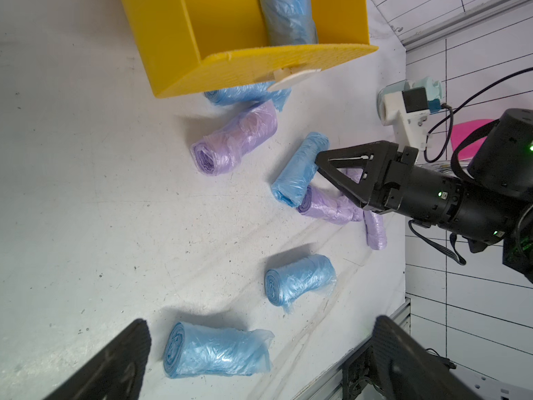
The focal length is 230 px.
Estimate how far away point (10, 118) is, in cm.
14.7
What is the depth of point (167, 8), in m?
0.098
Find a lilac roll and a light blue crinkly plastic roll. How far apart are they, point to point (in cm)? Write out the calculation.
Lilac roll: pixel (218, 152), depth ≈ 20.9 cm
Light blue crinkly plastic roll: pixel (307, 275), depth ≈ 30.0 cm
Offset in the image plane ≈ 16.7 cm
Depth offset = 30.0 - 20.9 = 9.1 cm
Total distance = √(offset in the image plane² + depth offset²) = √(16.7² + 9.1²) = 19.0 cm
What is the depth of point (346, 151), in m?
0.276
